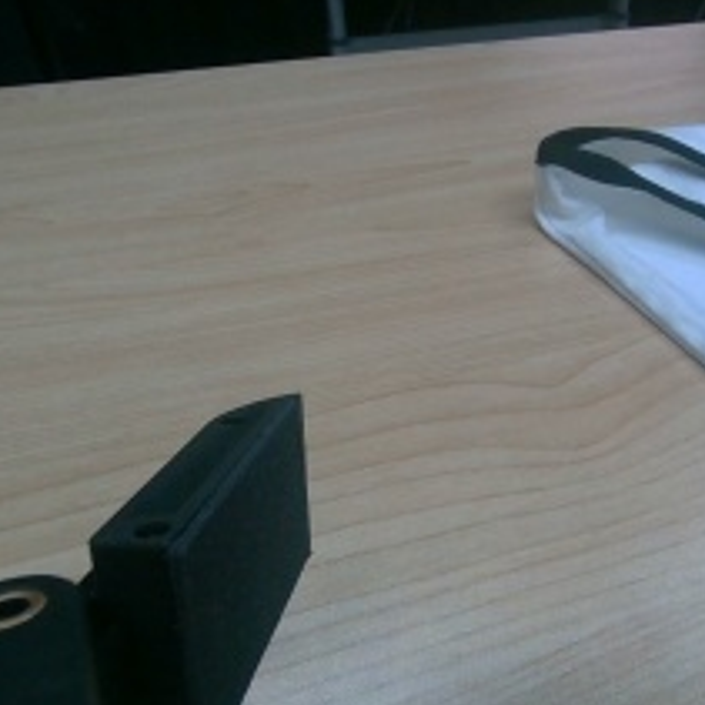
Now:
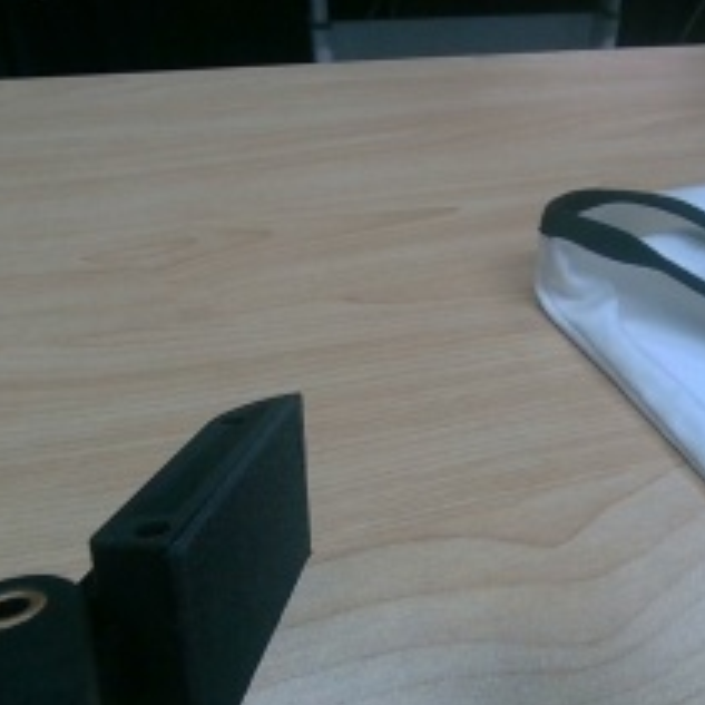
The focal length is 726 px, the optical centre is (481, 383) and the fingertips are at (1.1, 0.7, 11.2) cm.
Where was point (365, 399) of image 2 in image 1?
[395, 296]
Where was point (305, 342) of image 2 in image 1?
[343, 260]
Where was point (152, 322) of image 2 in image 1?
[216, 250]
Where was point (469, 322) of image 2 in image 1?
[480, 241]
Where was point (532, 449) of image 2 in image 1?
[532, 325]
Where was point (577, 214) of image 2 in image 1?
[571, 148]
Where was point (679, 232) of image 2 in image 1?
[660, 161]
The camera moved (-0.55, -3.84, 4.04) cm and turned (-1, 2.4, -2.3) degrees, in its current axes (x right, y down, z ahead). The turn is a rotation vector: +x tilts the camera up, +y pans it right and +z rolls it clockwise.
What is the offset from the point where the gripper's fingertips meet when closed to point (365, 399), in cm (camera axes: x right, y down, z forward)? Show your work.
In image 1: (395, 296)
Lens distortion: small
Corrected for the turn = (395, 296) rotated by (1, -2.4, 2.3) degrees = (368, 279)
Shift in y = 279 − 399 = -120 px
Pixels from centre = 279 − 383 = -104 px
Depth = (focal length × move down − pixels from centre × move ahead) ÷ shift = (726 × (-3.84) − (-104) × 4.04) ÷ (-120) = (-2787.84 − (-420.16)) ÷ (-120) = -2367.68 ÷ (-120) = 19.7 cm
Right of the camera = (x − centre x) × depth ÷ focal length = (365 − 481) × 19.7 ÷ 726 = -3.1 cm
Down from the camera = (y − centre y) × depth ÷ focal length = (399 − 383) × 19.7 ÷ 726 = 0.4 cm
From the fingertips = (right, down, depth) − fingertips = (-3.1, 0.4, 19.7) − (1.1, 0.7, 11.2) = (-4.2, -0.3, 8.5) cm
Between the fingers? no
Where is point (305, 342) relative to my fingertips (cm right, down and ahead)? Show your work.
In image 1: (343, 260)
Lens distortion: small
Corrected for the turn = (343, 260) rotated by (1, -2.4, 2.3) degrees = (316, 240)
Shift in y = 240 − 342 = -102 px
Pixels from centre = 240 − 383 = -143 px
Depth = (focal length × move down − pixels from centre × move ahead) ÷ shift = (726 × (-3.84) − (-143) × 4.04) ÷ (-102) = (-2787.84 − (-577.72)) ÷ (-102) = -2210.12 ÷ (-102) = 21.7 cm
Right of the camera = (x − centre x) × depth ÷ focal length = (305 − 481) × 21.7 ÷ 726 = -5.3 cm
Down from the camera = (y − centre y) × depth ÷ focal length = (342 − 383) × 21.7 ÷ 726 = -1.2 cm
From the fingertips = (right, down, depth) − fingertips = (-5.3, -1.2, 21.7) − (1.1, 0.7, 11.2) = (-6.4, -1.9, 10.5) cm
Between the fingers? no
